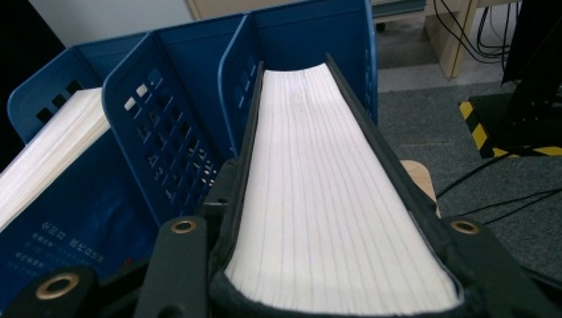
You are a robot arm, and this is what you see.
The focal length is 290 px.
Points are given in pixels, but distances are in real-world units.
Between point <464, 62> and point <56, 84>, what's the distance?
Approx. 172.7 cm
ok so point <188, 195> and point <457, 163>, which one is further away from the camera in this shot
Point <457, 163>
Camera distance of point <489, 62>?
Approx. 142.8 cm
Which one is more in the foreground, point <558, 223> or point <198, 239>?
Point <198, 239>
